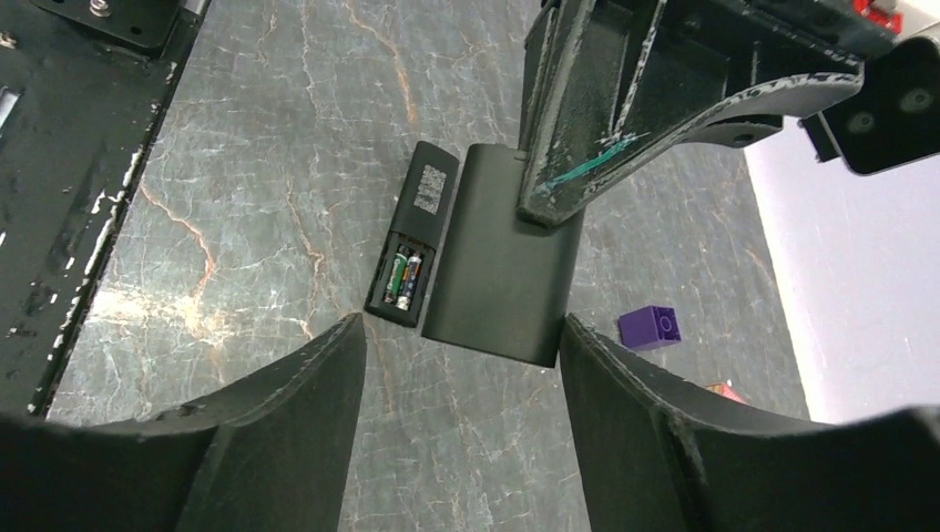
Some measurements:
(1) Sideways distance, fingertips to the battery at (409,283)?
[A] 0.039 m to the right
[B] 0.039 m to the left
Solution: B
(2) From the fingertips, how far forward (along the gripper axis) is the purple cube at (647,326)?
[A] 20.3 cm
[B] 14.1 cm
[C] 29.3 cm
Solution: B
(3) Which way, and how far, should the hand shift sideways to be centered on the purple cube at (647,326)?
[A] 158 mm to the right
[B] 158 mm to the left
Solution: A
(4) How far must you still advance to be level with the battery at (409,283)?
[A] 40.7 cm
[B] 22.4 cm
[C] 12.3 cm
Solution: C
